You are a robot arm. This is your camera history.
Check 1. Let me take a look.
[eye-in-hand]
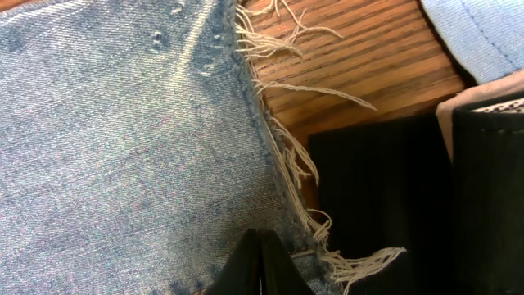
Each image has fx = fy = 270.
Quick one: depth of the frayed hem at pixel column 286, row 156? 8.9 centimeters.
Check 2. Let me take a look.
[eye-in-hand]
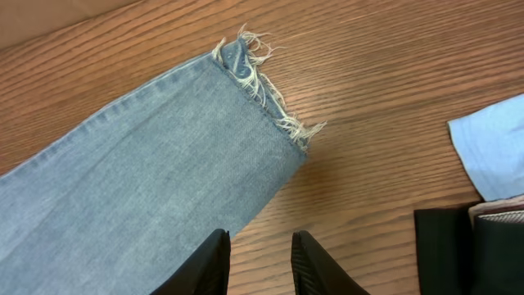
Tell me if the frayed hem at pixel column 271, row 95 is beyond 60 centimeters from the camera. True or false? False.
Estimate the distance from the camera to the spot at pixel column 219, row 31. 25.9 centimeters.
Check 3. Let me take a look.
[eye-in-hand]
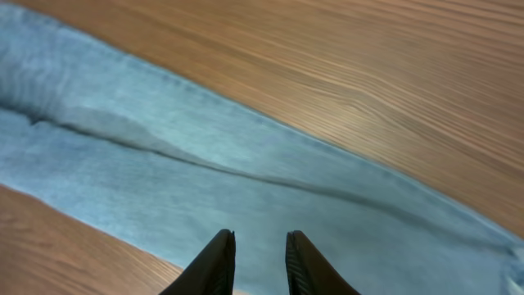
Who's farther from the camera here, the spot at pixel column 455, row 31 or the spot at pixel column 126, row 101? The spot at pixel column 126, row 101.
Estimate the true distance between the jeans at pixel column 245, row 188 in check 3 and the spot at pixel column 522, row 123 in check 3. 30.9 centimeters.
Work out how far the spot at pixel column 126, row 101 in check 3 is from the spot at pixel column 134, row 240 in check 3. 19.9 centimeters.
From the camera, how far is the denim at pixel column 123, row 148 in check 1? 9.8 centimeters.
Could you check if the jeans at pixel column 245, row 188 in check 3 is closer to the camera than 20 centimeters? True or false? False.
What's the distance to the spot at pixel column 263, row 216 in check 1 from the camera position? 9.2 centimeters.
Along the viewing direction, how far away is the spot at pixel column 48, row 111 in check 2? 29.1 centimeters.
